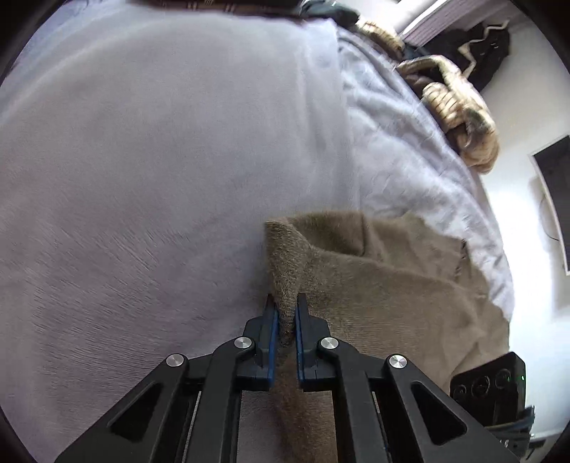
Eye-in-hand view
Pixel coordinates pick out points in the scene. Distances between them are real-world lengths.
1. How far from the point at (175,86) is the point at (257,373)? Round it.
Around 0.19 m.
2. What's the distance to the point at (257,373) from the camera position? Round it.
Around 0.07 m.
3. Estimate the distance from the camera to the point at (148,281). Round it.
Around 0.09 m.
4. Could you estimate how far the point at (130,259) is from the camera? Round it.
Around 0.09 m.
